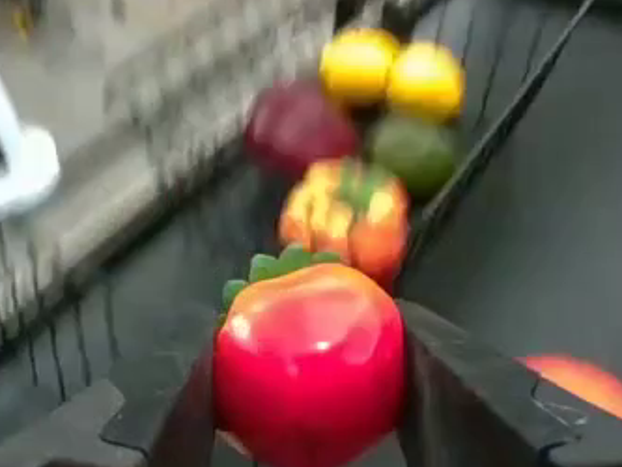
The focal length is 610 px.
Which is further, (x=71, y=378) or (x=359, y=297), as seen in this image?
(x=71, y=378)

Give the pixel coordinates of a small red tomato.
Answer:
[309, 368]

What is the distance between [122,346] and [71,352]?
0.108 feet

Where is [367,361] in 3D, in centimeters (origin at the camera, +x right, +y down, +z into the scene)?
(0.8, 1.9, 9.2)

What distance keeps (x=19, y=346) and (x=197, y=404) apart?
1.153ft

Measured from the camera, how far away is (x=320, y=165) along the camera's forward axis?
1.391 ft

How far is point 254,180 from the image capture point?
48.8cm

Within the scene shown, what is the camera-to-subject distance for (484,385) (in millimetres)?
75

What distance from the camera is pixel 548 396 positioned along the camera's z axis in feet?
0.239

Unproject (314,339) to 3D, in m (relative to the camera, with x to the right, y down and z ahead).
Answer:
(0.000, 0.016, 0.091)

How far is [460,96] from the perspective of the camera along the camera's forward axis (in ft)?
1.650

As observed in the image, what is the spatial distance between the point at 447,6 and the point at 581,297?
383 mm

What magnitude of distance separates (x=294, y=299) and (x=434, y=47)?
1.828 ft

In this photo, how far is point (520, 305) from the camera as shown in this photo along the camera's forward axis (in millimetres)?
398

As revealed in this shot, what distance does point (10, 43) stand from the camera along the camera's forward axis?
2.403 m

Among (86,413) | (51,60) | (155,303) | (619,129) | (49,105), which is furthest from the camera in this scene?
(51,60)

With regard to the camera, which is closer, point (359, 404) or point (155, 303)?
point (359, 404)

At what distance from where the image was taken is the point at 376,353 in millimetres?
93
